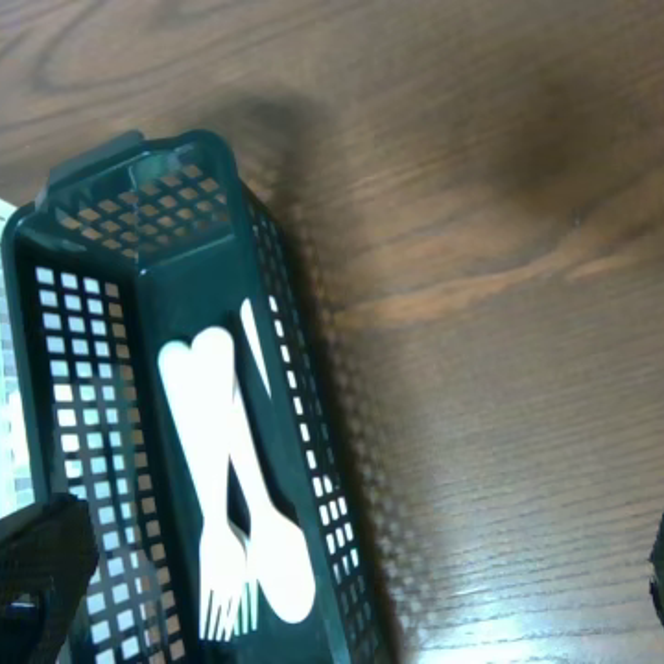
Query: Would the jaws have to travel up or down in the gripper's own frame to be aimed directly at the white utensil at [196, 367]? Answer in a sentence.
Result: To aim directly at the white utensil at [196, 367], the end effector must shift, in its own frame, down.
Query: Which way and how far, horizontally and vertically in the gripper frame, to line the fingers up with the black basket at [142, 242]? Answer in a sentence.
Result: The sideways and vertical offset from the gripper's axis to the black basket at [142, 242] is 12.6 centimeters to the left and 2.2 centimeters down.
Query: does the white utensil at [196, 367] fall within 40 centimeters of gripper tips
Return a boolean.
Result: true
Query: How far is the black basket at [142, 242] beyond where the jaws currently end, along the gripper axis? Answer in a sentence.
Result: Depth-wise, along the approach, the black basket lies in front of the fingers by 24.7 centimeters.
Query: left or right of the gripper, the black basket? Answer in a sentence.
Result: Relative to the gripper, the black basket is on the left.
